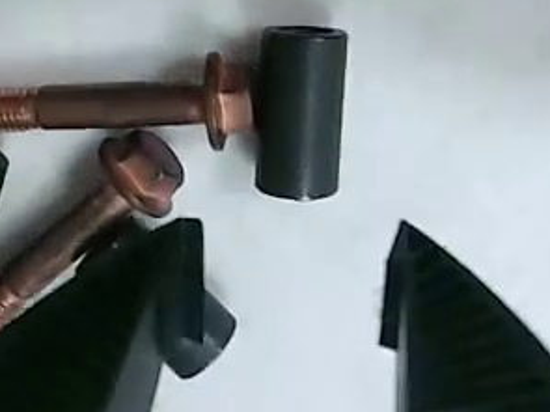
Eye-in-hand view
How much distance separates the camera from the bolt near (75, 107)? 17.2 cm
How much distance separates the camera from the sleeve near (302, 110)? 16.8 cm
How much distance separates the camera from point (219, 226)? 19.3 cm
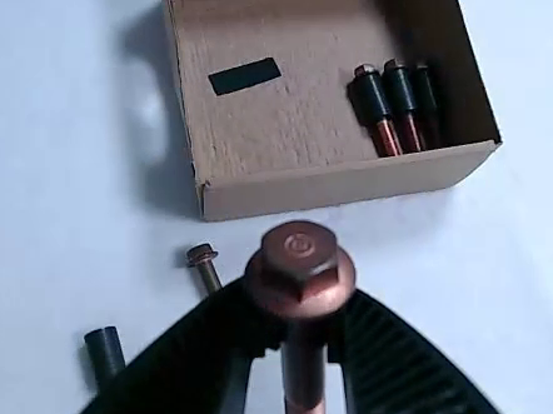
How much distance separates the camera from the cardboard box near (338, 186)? 35.8 cm
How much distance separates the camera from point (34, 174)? 38.9 cm
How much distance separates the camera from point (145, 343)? 35.2 cm
